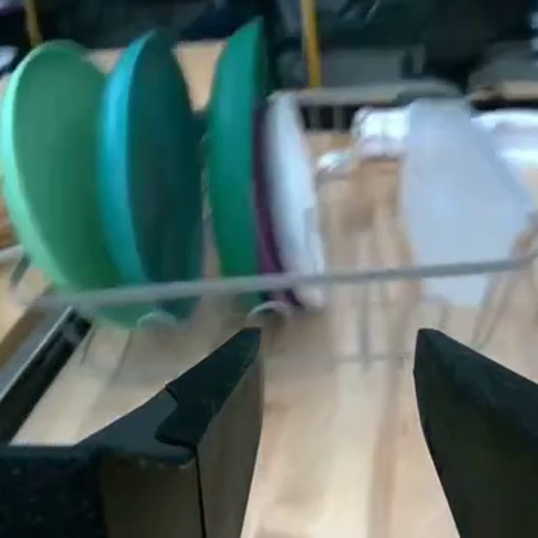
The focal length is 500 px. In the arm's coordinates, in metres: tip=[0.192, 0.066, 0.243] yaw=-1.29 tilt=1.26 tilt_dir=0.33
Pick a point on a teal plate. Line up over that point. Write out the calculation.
Teal plate: pixel (52, 97)
Going straight down, the gripper lands: below the image
Offset right in the image ~ -0.189 m
Offset up in the image ~ 0.299 m
Image right, in the arm's axes = (cos(yaw), sin(yaw)) = (cos(-1.29), sin(-1.29)) = (0.277, -0.961)
Image up, in the arm's axes = (-sin(yaw), cos(yaw)) = (0.961, 0.277)
Move = offset right * image right + offset up * image up = -0.189 * (0.277, -0.961) + 0.299 * (0.961, 0.277) = (0.235, 0.264) m
Target = tip + move = (0.192, 0.066) + (0.235, 0.264) = (0.427, 0.330) m
Length of the move = sqrt(0.235**2 + 0.264**2) = 0.353 m
Lined up already (within 0.02 m)? 0.353 >= 0.02, so no
